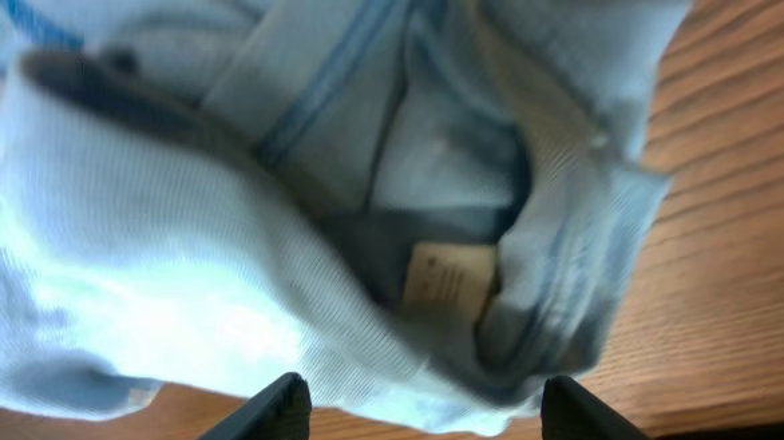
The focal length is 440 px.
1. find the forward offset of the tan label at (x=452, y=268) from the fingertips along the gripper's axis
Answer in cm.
6cm.
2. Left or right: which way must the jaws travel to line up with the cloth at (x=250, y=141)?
Left.
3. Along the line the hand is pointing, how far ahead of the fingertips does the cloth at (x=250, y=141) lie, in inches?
3in.
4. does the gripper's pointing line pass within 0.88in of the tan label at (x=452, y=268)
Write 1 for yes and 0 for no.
1
